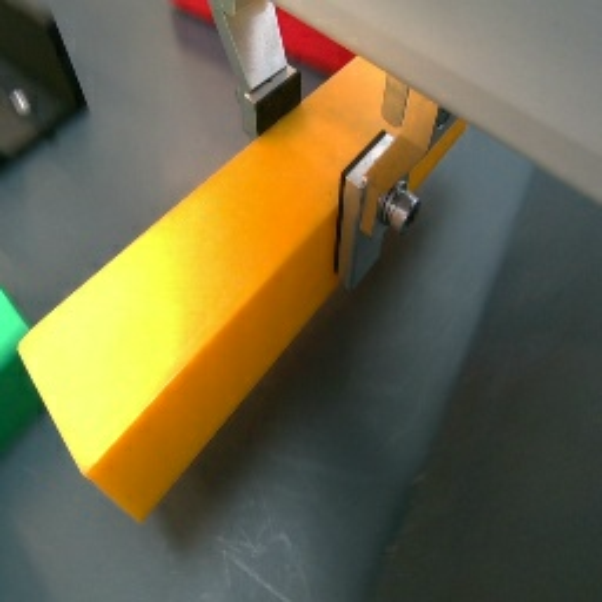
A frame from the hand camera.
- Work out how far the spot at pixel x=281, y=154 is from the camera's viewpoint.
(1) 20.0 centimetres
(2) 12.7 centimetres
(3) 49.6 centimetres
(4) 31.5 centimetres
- 2
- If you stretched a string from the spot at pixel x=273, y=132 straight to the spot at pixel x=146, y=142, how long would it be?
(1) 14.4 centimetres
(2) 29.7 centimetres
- 1
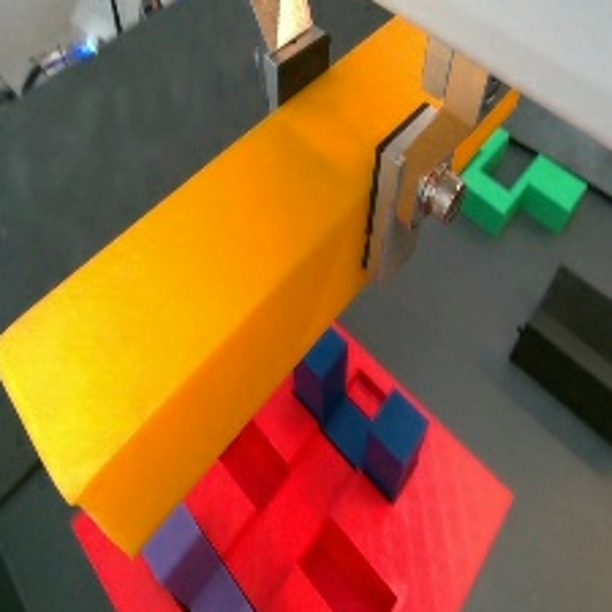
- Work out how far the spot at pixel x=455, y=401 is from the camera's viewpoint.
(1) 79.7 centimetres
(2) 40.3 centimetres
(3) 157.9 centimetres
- 2
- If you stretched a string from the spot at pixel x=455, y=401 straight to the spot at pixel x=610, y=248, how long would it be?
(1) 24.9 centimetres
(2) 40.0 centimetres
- 1
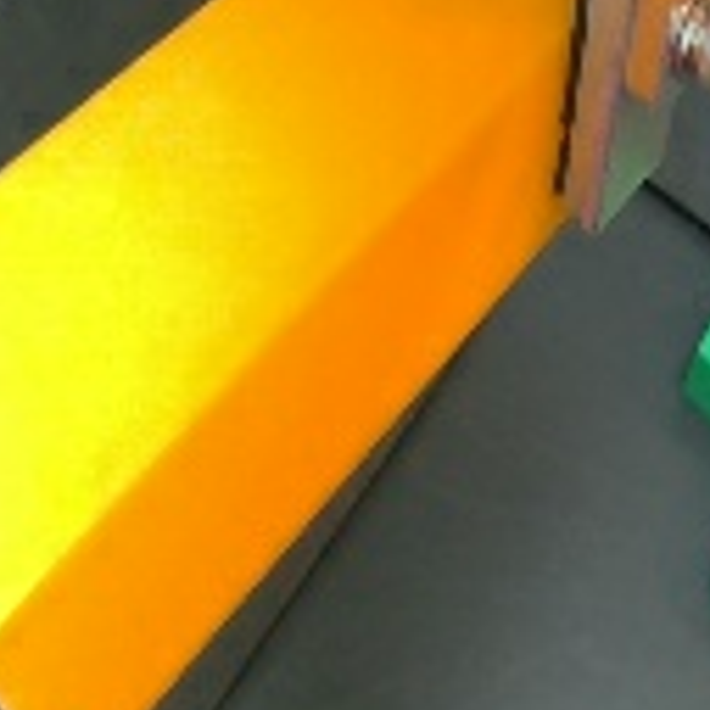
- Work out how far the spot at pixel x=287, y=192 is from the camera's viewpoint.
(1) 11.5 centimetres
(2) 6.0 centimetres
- 1
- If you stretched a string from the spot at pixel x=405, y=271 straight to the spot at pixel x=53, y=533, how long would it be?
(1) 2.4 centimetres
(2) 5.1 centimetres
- 2
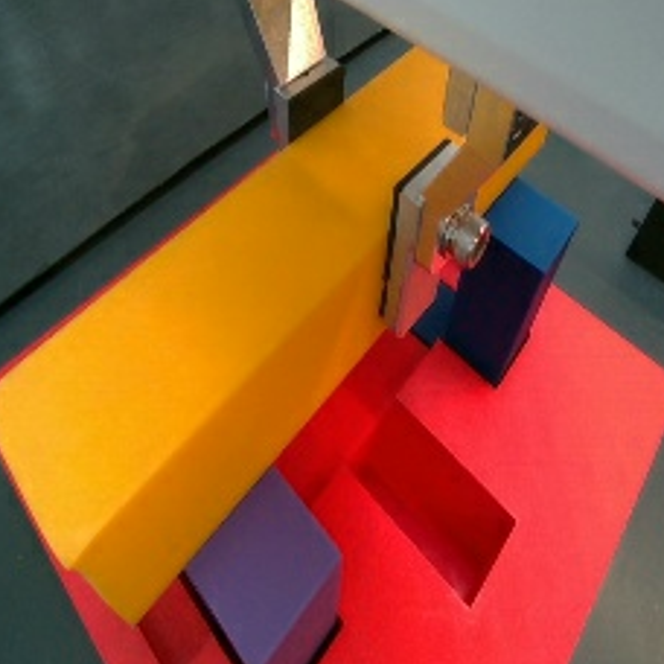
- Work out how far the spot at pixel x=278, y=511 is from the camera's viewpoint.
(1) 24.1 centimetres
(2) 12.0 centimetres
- 2
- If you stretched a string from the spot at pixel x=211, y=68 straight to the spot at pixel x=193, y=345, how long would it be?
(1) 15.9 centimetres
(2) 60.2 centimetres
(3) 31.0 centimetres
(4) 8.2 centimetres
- 3
